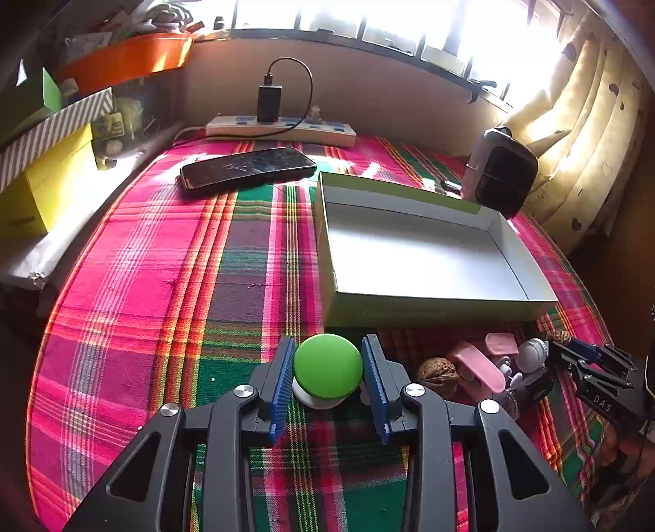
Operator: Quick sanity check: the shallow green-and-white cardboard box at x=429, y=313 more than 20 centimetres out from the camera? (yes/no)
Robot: no
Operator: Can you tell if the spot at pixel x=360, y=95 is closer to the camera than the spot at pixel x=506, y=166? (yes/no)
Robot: no
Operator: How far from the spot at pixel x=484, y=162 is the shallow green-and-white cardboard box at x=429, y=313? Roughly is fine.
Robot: approx. 28 centimetres
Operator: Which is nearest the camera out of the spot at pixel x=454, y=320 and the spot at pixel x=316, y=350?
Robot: the spot at pixel x=316, y=350
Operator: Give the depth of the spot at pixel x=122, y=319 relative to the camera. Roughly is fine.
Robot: approx. 13 centimetres
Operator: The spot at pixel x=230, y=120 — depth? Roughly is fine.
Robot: approx. 35 centimetres
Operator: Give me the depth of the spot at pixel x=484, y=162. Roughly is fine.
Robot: approx. 28 centimetres
